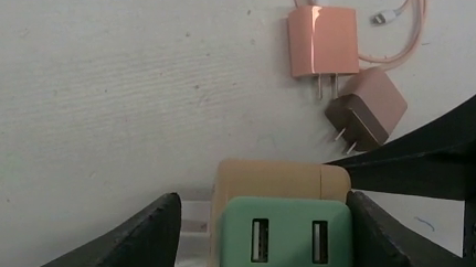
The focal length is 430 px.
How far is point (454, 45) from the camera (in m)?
0.37
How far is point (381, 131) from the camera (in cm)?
28.3
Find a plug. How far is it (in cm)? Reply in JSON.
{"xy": [370, 107], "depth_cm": 28.0}
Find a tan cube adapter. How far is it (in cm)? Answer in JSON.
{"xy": [240, 177], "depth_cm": 17.2}
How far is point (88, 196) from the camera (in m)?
0.22
